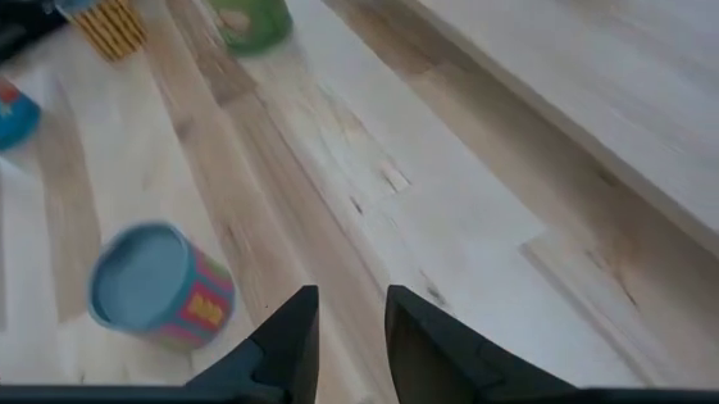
(1) width of the small can @ (162,289), in inches? Digits only.
Solution: 3.2
